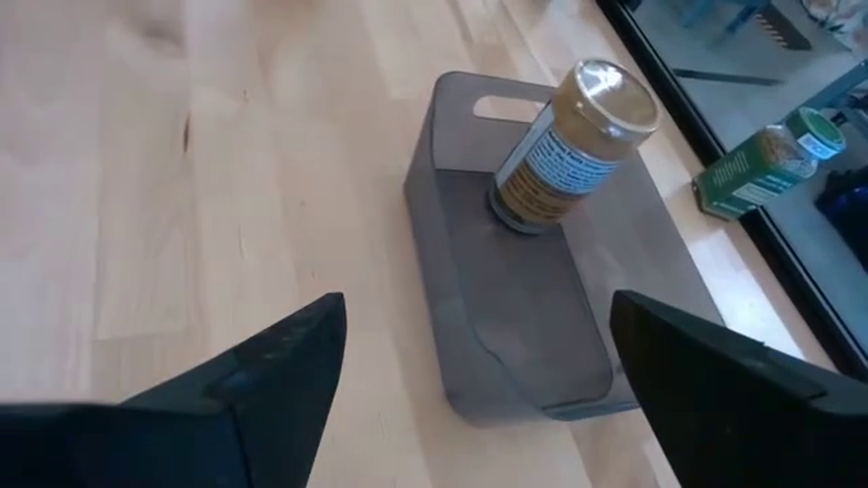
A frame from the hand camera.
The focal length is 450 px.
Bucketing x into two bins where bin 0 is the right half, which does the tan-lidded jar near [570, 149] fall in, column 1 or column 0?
column 0
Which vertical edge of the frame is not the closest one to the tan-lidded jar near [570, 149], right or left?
left
